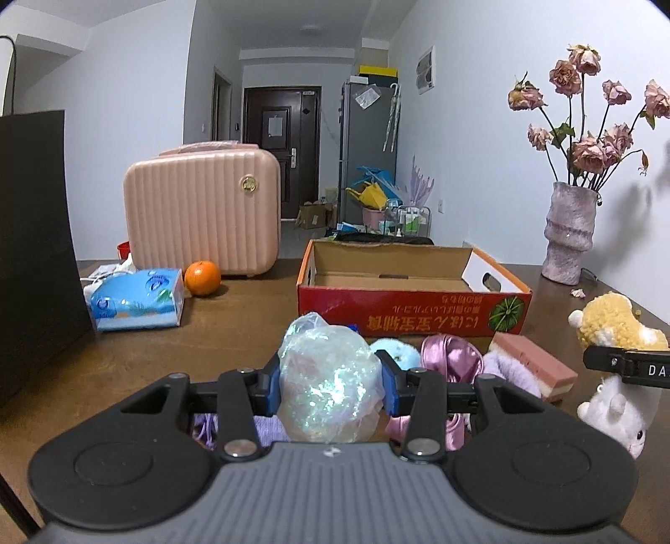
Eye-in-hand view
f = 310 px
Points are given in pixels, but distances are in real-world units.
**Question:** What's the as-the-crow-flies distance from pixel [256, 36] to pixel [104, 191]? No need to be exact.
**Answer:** ~2.7 m

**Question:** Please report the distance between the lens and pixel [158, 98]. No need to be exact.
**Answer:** ~2.1 m

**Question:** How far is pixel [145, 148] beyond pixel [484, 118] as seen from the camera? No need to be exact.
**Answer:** ~1.0 m

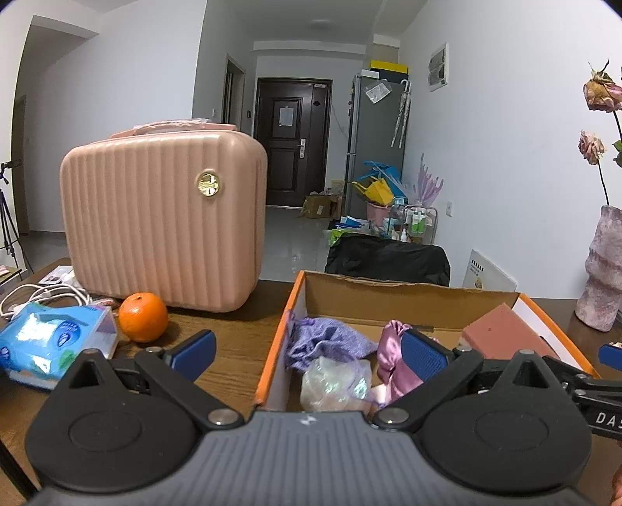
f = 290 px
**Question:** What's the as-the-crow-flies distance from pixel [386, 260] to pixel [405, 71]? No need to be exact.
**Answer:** ~2.4 m

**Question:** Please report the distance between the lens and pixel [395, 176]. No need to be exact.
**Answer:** ~2.4 m

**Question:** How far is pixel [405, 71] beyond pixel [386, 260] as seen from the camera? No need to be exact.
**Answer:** ~1.3 m

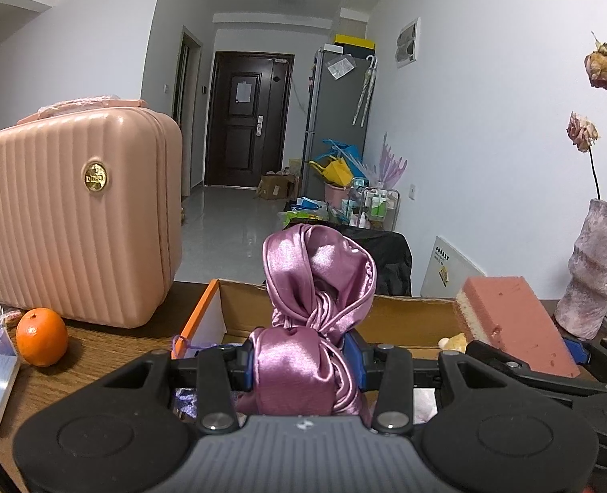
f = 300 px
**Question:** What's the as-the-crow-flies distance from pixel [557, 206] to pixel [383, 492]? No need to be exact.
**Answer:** ~1.0 m

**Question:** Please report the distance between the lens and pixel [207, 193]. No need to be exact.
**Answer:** ~4.0 m

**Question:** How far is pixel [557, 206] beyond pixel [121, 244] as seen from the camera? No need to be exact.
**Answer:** ~0.4 m

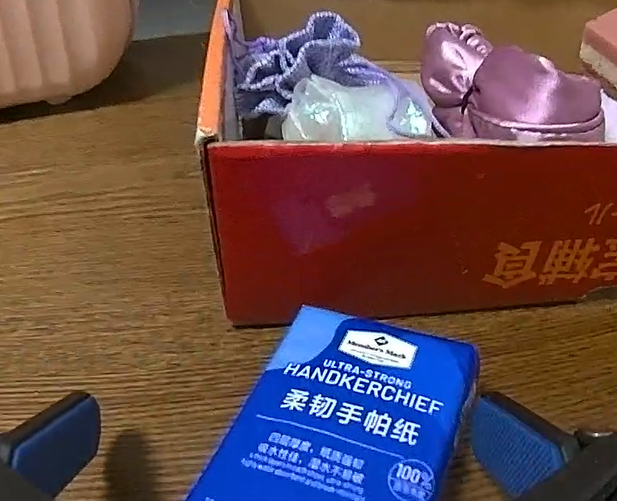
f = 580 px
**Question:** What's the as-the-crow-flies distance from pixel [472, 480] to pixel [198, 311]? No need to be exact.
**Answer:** ~0.1 m

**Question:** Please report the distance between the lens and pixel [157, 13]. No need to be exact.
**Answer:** ~3.1 m

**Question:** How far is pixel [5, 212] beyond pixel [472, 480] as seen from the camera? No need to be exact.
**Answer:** ~0.1 m

